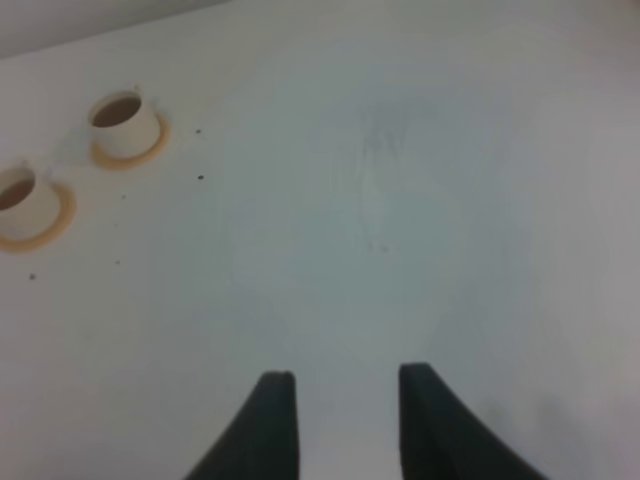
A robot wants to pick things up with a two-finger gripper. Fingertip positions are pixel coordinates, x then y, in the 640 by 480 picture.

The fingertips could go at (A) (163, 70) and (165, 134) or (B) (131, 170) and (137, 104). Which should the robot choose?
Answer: B

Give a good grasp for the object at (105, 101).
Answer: [[86, 154], [172, 119]]

